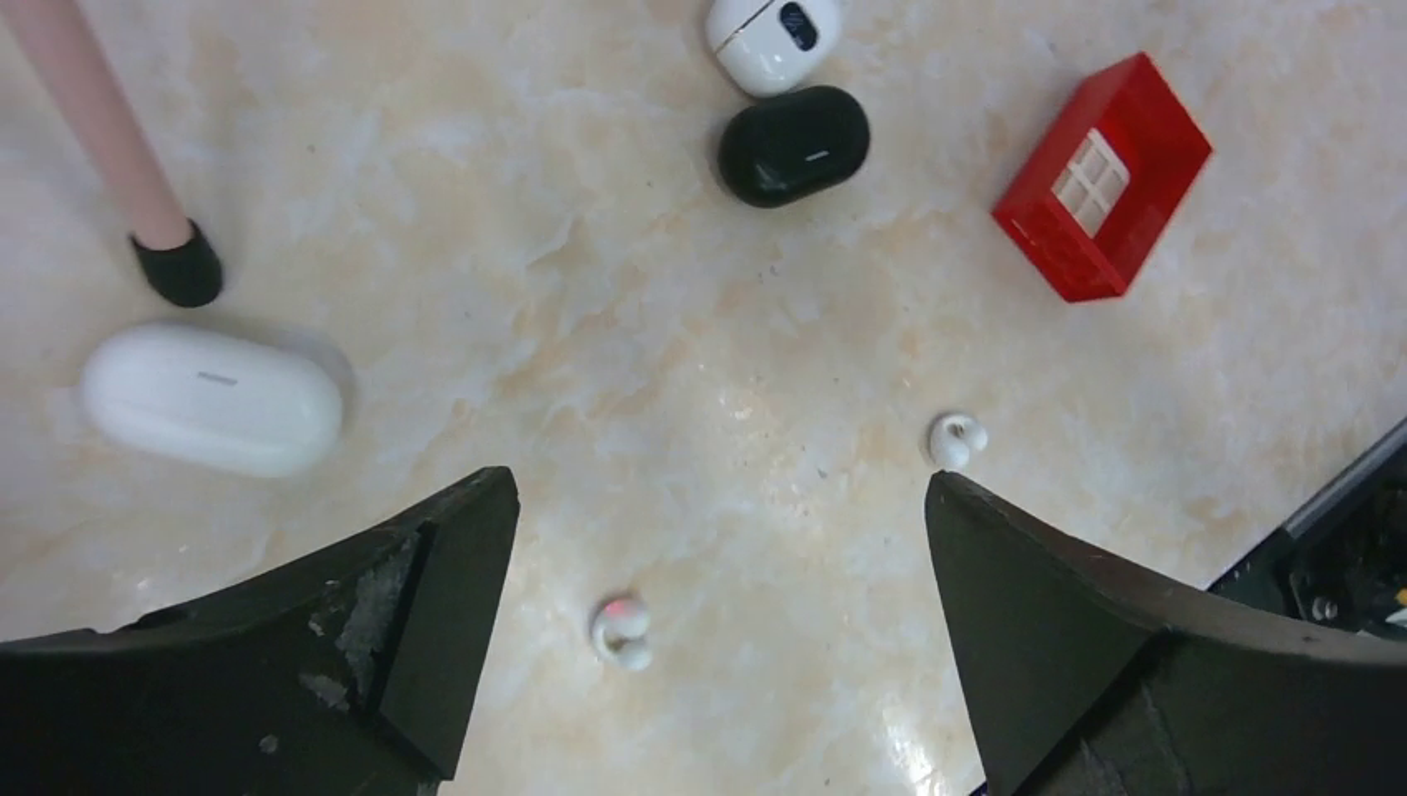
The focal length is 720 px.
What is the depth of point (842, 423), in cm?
31.2
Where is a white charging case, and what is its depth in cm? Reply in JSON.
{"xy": [198, 397], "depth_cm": 20.7}
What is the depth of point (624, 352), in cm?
27.7
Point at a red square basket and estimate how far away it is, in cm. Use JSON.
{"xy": [1125, 115], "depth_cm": 35.3}
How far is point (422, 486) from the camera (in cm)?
25.2
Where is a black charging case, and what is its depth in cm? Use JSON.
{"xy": [793, 148], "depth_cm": 27.4}
